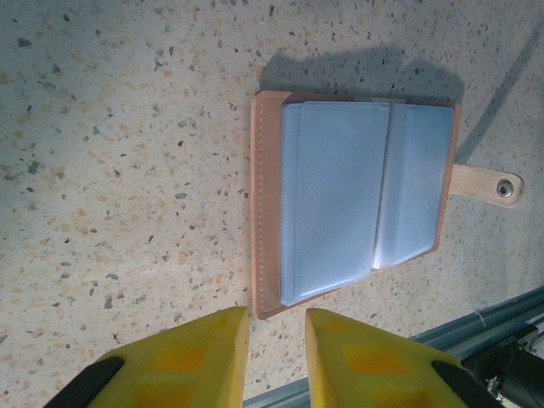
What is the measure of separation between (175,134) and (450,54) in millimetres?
184

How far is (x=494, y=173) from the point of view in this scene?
211mm

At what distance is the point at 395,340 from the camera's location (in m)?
0.070

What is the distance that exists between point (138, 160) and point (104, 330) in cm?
6.5

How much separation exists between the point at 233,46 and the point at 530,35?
0.886ft

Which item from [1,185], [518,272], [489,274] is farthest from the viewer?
[518,272]

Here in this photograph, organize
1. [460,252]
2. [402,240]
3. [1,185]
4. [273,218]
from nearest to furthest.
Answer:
[1,185] < [273,218] < [402,240] < [460,252]

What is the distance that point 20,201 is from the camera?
10.0 centimetres

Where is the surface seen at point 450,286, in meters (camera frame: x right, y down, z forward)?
(0.153, 0.071, 0.282)

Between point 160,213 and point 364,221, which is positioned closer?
point 160,213

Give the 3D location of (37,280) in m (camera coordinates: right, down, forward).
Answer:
(-0.077, 0.025, 0.107)

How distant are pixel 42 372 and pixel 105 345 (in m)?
0.021

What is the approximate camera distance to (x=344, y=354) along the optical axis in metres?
0.066

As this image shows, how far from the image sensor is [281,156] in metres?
0.141

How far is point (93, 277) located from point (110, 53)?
0.076m

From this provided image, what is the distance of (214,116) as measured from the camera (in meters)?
0.129

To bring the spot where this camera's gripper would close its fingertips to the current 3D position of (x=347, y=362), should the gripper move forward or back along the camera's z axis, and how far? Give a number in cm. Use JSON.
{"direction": "back", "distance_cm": 2.9}

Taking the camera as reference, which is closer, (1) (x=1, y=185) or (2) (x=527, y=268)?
(1) (x=1, y=185)

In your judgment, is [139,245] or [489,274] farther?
[489,274]

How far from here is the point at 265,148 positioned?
13.7 centimetres

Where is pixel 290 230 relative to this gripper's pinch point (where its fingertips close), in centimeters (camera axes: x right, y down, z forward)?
(0.7, -2.2, 5.8)

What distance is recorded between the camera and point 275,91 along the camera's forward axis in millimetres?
135

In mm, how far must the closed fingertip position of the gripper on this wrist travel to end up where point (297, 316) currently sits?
94

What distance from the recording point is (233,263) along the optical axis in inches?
5.89

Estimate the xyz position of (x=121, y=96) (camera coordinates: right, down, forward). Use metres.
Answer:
(-0.050, -0.035, 0.109)

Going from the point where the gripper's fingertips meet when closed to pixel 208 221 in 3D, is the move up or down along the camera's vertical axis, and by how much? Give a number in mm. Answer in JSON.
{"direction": "up", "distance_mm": 27}
